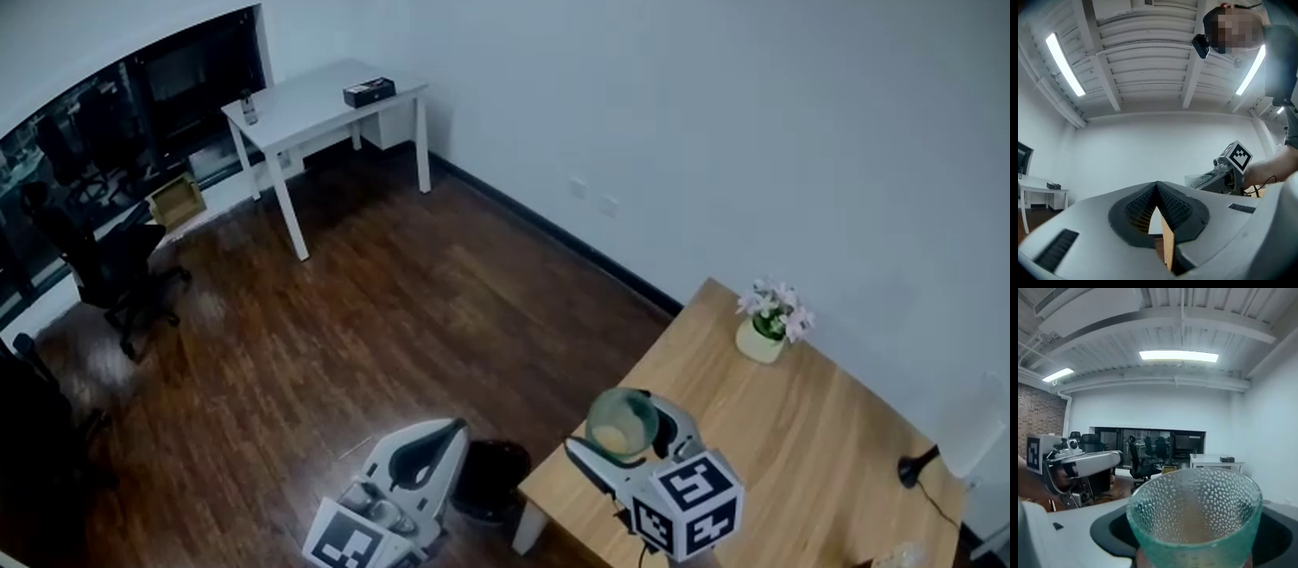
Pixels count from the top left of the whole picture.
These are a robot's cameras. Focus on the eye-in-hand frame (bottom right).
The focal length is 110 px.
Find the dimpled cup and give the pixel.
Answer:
(1194, 516)

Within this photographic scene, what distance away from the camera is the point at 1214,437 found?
96.65 inches

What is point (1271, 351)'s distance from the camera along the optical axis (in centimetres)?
91.4

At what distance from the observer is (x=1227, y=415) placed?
2385mm

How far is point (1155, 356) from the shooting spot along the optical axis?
61.68 inches

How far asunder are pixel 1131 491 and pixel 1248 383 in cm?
307.7

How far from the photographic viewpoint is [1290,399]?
2.403ft

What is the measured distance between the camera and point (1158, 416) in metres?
2.905

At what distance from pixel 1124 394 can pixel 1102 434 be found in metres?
1.395

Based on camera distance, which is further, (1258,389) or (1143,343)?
(1143,343)

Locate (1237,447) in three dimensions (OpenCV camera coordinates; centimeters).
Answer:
(172.8, 41.2, 207.9)

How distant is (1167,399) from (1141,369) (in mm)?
962

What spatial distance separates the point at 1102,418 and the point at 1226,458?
330.1 cm

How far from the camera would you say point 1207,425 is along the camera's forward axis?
2.530m

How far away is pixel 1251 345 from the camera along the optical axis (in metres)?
1.304

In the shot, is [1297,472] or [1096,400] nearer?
[1297,472]

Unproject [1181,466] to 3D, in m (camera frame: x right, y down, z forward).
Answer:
(0.588, 1.023, 2.912)

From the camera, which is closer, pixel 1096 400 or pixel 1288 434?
pixel 1288 434
